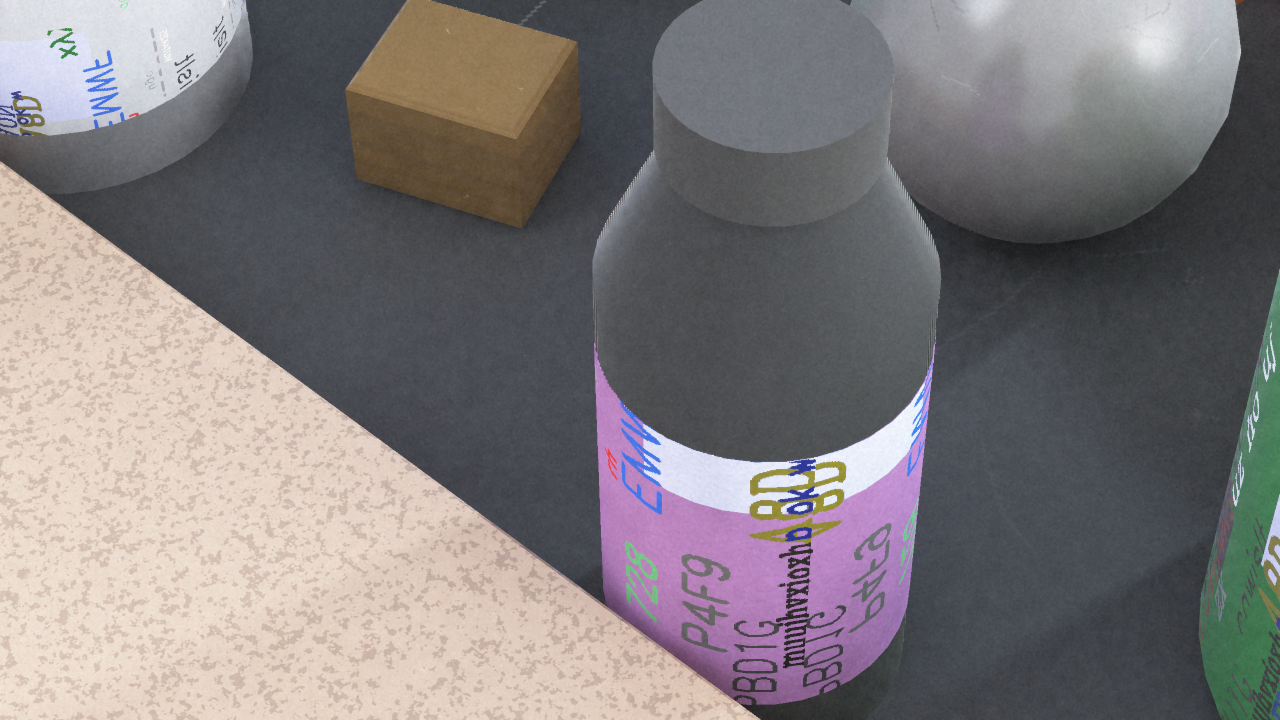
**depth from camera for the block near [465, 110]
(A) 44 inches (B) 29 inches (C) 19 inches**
C

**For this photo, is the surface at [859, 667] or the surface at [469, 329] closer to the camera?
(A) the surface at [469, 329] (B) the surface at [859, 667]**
B

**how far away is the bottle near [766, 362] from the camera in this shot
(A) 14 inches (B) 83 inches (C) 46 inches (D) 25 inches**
A

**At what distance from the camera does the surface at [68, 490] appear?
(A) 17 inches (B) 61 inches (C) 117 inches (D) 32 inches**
A

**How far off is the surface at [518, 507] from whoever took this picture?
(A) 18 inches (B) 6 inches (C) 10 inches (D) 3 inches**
A

